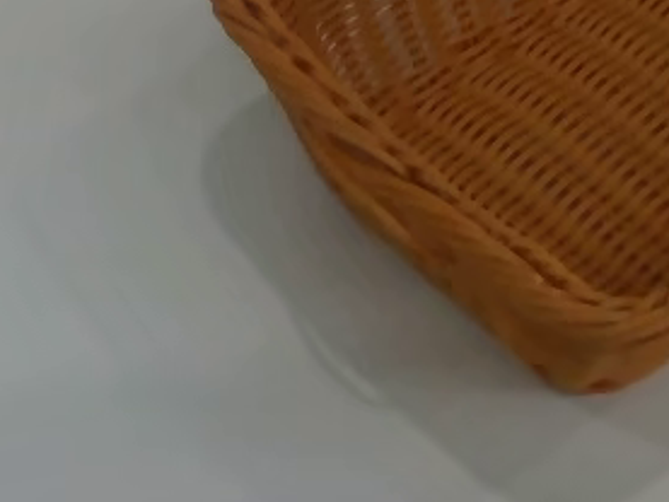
- Does the spot at pixel 66,61 fall at a range of less than 0.8 m from the camera? Answer yes or no.
= Yes.
- Say which is nearer to the lens: the spot at pixel 160,63 or the spot at pixel 484,380.
= spot at pixel 484,380
- I'd like the distance from the camera to the spot at pixel 667,240. Report lengths in m.
= 0.466
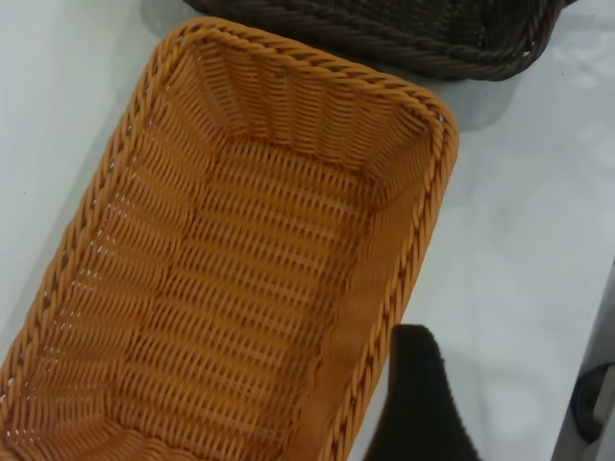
- Does the spot at pixel 110,309 fall at a range of less than 0.49 m from the camera? Answer yes or no.
= Yes.
- Say which is nearer to the lens: the spot at pixel 128,63 or the spot at pixel 255,326.
= spot at pixel 255,326
- I'd like the distance from the camera to the spot at pixel 279,367. Report lengths in m.
= 0.405
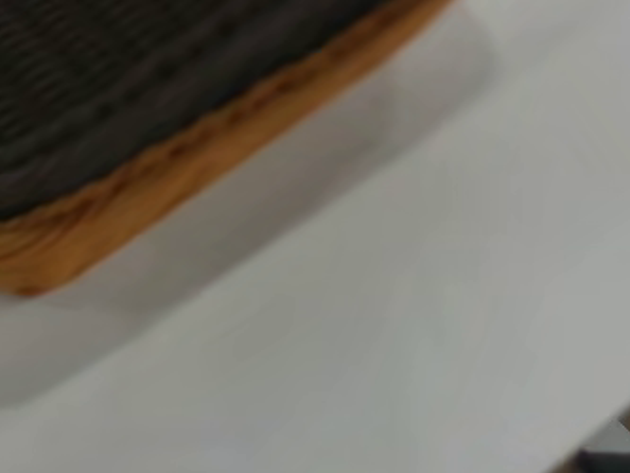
- Does the spot at pixel 500,396 fall at a range of less than 0.8 m from the camera? Answer yes or no.
= Yes.
- Say which is nearer to the lens: the spot at pixel 246,345 or the spot at pixel 19,231.
= spot at pixel 19,231
- I'd like the distance from the camera to the spot at pixel 150,123. Report lengths in m.
= 0.372
